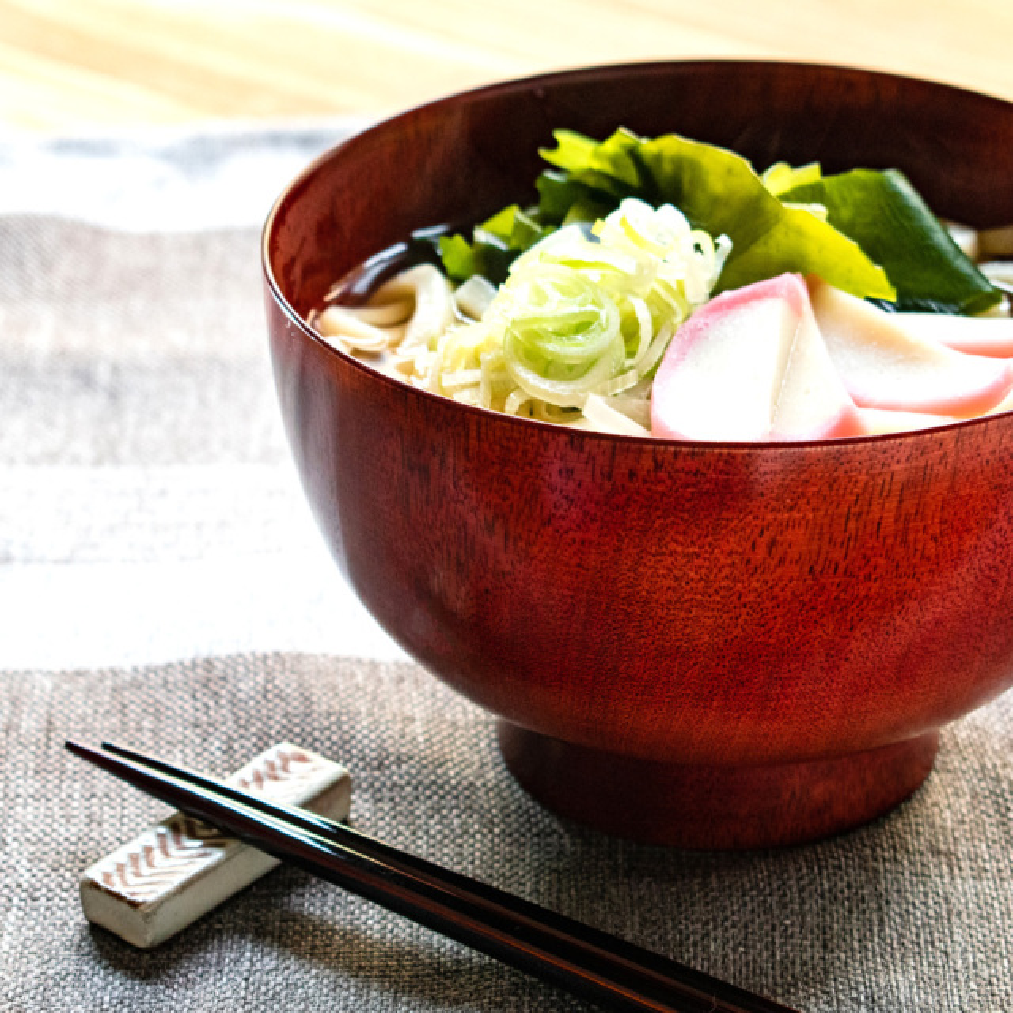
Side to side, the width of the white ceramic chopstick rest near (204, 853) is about 0.015m.
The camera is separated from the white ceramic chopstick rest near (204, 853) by 0.351m.
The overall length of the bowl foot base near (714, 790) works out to 0.063m.
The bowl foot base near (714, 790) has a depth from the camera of 0.364m.
